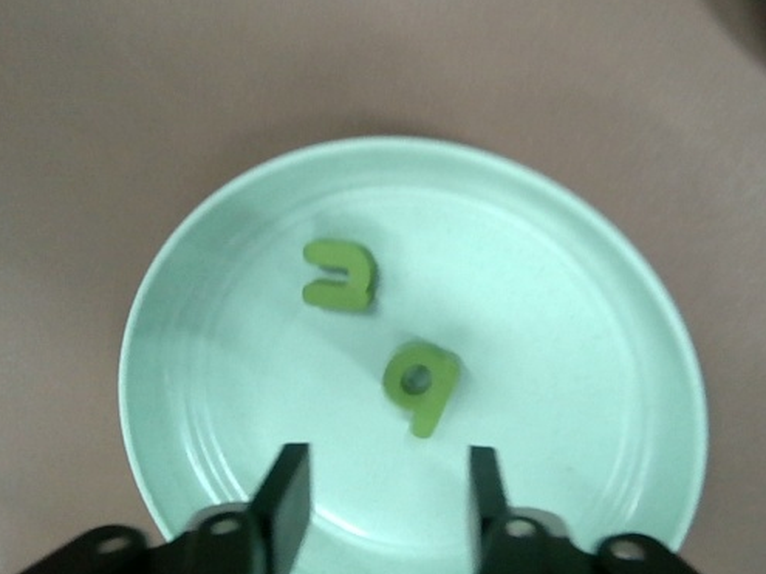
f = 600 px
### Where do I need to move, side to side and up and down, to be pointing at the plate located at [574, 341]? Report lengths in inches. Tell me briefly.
Move 2.4 in to the right and 1.3 in up.

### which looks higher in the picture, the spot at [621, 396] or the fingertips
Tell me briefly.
The spot at [621, 396] is higher in the picture.

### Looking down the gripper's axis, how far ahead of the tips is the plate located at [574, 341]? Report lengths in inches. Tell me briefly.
The plate located at [574, 341]: 1.8 in.

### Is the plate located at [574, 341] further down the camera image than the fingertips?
No.

